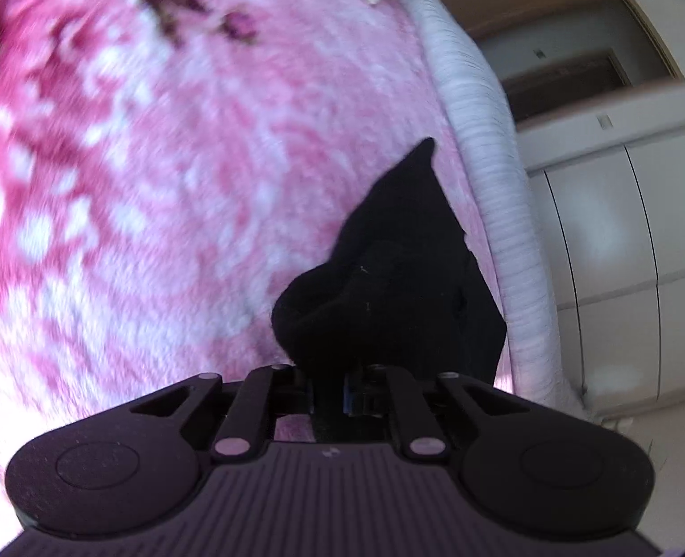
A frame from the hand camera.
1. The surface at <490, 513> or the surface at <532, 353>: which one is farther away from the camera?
the surface at <532, 353>
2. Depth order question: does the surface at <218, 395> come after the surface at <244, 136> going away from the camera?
no
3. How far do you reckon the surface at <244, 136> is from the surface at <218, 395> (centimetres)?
14.8 cm
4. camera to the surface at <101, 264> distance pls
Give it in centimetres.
10.0 cm
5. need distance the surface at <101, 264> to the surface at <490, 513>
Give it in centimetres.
13.5 cm
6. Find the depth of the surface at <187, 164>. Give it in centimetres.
14.0 cm
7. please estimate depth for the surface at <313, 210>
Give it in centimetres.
21.7 cm
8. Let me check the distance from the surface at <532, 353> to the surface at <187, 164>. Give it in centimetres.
74.6 cm
